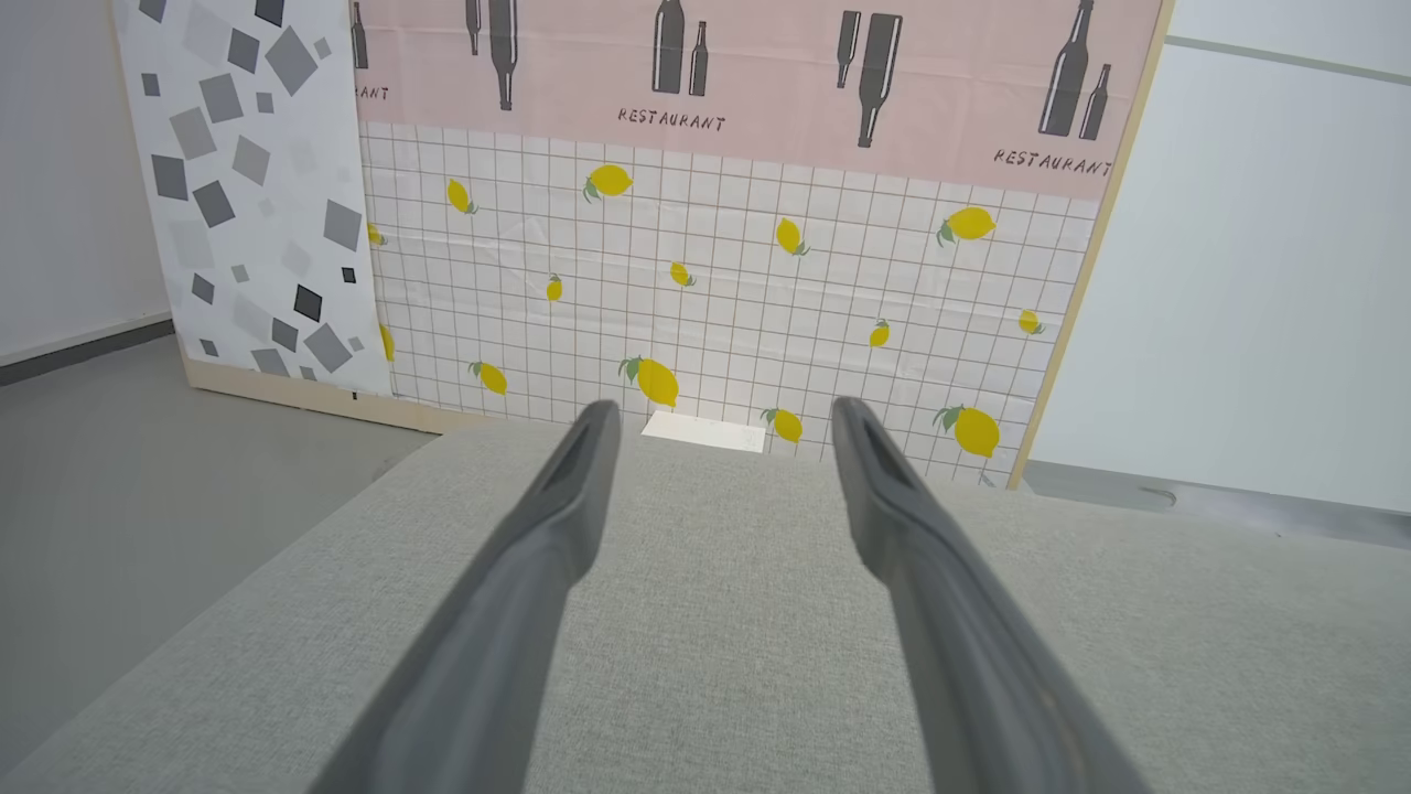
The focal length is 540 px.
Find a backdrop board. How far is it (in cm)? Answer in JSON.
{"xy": [736, 205], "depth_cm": 90.0}
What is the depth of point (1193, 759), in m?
0.243
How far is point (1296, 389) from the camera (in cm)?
100.2
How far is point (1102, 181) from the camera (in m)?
0.805
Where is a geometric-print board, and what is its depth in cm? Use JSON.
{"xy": [237, 67], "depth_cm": 94.1}
